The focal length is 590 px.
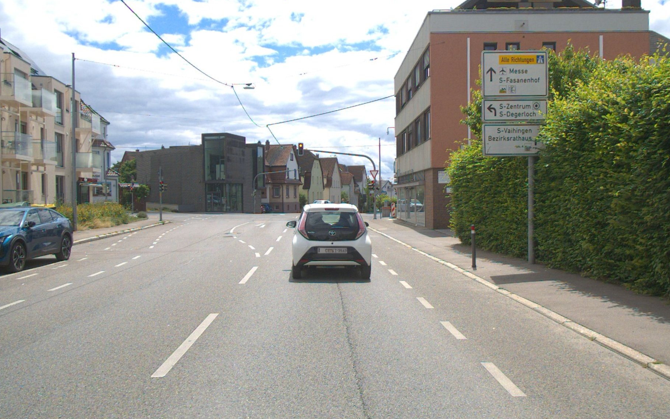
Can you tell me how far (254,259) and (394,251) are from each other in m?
4.93

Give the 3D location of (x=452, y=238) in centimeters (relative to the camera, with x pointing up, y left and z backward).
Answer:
(-109, -463, -2337)

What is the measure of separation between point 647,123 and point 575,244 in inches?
149

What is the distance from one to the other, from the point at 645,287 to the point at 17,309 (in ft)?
31.8

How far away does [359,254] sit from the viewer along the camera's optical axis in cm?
1145

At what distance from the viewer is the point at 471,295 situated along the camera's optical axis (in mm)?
9825

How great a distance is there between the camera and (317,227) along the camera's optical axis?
11443 mm

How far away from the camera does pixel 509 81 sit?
1320 cm

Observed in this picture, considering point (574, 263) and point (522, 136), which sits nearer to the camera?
point (574, 263)

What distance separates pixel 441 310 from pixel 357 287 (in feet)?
8.03

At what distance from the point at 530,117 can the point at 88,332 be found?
10.1 metres

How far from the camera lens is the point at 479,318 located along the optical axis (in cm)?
780

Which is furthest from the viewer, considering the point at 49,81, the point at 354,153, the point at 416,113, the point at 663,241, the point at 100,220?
the point at 354,153

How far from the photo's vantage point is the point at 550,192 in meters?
12.7

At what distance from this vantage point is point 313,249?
37.4 ft

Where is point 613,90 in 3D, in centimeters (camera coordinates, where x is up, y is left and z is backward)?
(184, -455, -956)

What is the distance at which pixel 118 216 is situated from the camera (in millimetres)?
37320

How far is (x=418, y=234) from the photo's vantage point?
87.8 ft

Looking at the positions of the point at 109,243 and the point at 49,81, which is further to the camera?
the point at 49,81

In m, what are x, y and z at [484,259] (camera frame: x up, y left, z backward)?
(-1.19, -3.75, -14.78)

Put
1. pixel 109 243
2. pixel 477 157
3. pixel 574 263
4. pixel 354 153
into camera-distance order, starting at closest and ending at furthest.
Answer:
pixel 574 263, pixel 477 157, pixel 109 243, pixel 354 153

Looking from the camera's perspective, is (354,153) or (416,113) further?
(354,153)

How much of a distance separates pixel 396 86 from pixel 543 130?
109 ft
